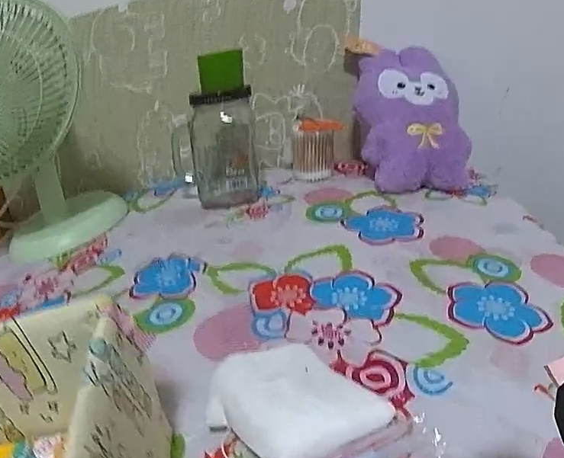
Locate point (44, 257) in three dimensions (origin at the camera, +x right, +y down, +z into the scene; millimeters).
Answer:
(-289, 14, 524)

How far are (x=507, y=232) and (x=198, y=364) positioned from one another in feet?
1.097

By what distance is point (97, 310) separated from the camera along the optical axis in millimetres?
206

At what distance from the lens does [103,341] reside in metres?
0.182

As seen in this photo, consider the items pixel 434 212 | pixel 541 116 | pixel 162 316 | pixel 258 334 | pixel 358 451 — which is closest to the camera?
pixel 358 451

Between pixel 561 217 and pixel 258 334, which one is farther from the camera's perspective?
pixel 561 217

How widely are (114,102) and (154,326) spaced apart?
0.419 metres

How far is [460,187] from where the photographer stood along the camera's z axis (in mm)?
553

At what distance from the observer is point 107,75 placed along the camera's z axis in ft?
2.054

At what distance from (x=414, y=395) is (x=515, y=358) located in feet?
0.264

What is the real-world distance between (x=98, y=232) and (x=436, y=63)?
486mm

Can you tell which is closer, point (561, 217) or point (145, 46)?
point (145, 46)

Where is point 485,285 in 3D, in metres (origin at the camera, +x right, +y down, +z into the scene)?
(0.165, 0.041, 0.357)

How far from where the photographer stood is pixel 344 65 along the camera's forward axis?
2.109 feet

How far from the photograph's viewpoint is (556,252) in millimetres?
405

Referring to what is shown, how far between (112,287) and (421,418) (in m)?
0.311

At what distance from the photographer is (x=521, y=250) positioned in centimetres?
41.0

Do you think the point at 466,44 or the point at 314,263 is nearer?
the point at 314,263

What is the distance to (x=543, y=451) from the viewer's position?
7.95 inches

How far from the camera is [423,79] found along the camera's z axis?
57.4 centimetres

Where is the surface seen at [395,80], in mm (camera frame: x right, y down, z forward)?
(133, -197, 573)

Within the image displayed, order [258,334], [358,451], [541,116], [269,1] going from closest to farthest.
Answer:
[358,451]
[258,334]
[269,1]
[541,116]

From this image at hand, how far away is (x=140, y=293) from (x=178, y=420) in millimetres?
168
